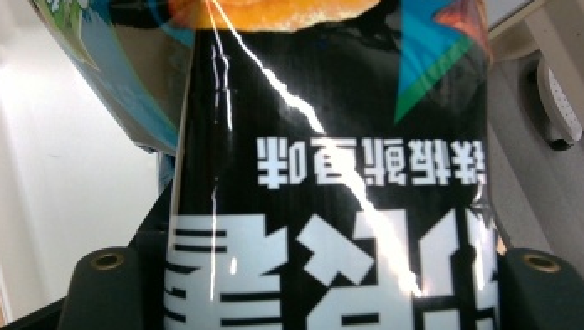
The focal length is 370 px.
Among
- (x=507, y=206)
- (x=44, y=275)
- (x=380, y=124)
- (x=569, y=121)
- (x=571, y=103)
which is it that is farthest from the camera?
(x=569, y=121)

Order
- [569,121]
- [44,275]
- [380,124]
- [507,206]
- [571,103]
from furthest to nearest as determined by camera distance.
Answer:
[569,121] > [507,206] > [571,103] > [44,275] > [380,124]

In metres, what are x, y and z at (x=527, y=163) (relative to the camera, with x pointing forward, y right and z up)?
(1.516, 0.937, 0.006)

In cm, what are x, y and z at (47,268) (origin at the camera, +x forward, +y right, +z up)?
(23.6, -16.7, -7.1)

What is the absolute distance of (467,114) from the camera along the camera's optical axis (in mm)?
64

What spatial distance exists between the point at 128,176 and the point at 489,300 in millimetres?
269

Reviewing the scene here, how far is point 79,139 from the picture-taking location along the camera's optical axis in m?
0.270

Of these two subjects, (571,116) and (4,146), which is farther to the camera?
(571,116)

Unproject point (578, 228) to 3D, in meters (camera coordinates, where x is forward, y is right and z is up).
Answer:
(1.530, 1.140, -0.256)

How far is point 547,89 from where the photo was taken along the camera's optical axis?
1.574 meters

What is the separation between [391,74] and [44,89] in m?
0.297

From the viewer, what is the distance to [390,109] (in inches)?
2.43

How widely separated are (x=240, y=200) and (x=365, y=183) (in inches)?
0.80

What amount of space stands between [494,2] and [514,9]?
71 mm

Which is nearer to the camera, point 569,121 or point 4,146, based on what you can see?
point 4,146

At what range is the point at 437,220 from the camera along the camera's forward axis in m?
0.063

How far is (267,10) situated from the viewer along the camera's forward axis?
0.183 ft

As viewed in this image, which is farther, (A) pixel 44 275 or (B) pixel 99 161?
(B) pixel 99 161

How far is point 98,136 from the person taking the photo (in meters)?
0.277

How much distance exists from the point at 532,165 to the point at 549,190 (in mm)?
119

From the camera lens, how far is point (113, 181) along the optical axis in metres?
0.272

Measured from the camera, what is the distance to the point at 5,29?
10.10 inches

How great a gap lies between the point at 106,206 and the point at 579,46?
1.352m
